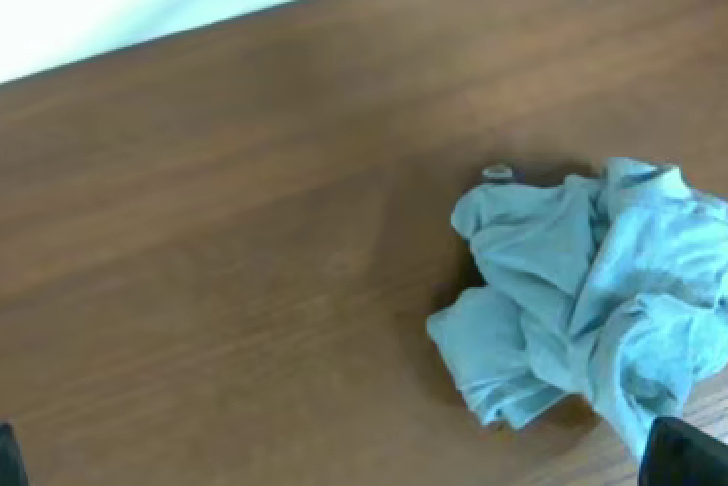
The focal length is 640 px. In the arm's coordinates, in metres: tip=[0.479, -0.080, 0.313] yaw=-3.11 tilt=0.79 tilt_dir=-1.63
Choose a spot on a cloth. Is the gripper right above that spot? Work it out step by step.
Cloth: at (614, 258)
Going straight down, the gripper lands at: (284, 447)
Error right in the picture ~ 0.173 m
Error up in the picture ~ 0.099 m
Picture right, in the arm's axes = (cos(yaw), sin(yaw)) = (cos(-3.11), sin(-3.11)) = (-1.000, -0.032)
Picture up, in the arm's axes = (-sin(yaw), cos(yaw)) = (0.032, -1.000)
Move = error right * picture right + error up * picture up = 0.173 * (-1.000, -0.032) + 0.099 * (0.032, -1.000) = (-0.170, -0.105) m
Goal = tip + move = (0.479, -0.080) + (-0.170, -0.105) = (0.309, -0.185) m
Distance to move = sqrt((-0.170)**2 + (-0.105)**2) = 0.200 m
Lined up (within 0.02 m)? 0.200 >= 0.02, so no
